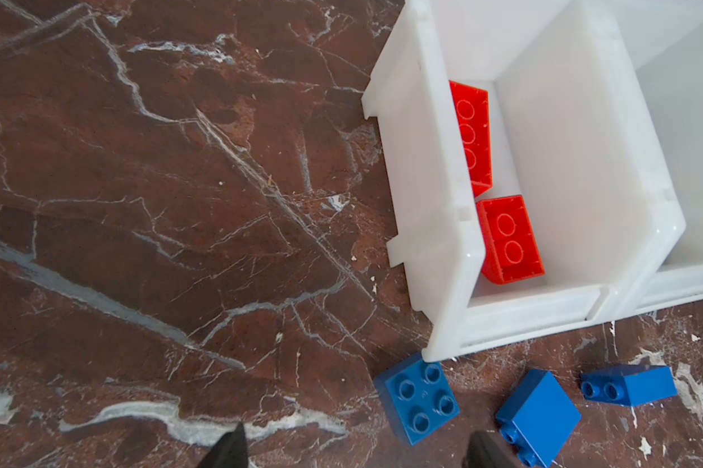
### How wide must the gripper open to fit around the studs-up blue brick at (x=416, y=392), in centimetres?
3.5 centimetres

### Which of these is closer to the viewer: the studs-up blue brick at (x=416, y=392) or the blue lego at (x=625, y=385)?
the studs-up blue brick

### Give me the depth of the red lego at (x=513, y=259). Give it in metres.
0.231 metres

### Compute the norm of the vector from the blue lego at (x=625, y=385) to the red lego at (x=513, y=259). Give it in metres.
0.091 metres

